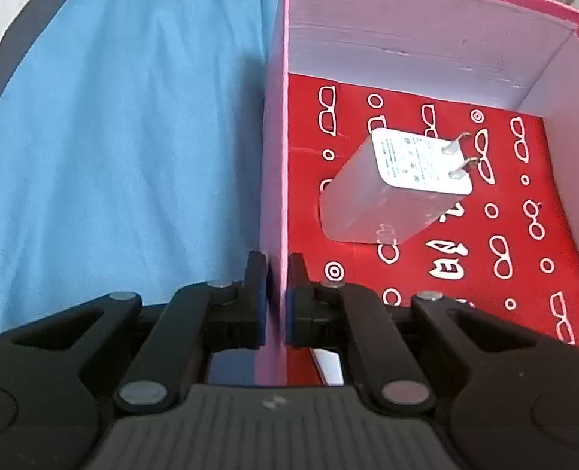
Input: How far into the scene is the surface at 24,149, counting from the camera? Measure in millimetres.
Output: 230 millimetres.
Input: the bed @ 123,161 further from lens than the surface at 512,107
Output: Nope.
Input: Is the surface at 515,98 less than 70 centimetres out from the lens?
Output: Yep.
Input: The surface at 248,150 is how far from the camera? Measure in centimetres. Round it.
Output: 26 centimetres.
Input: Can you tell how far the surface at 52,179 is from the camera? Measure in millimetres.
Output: 230 millimetres.
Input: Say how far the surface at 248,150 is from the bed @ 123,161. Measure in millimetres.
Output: 74 millimetres.
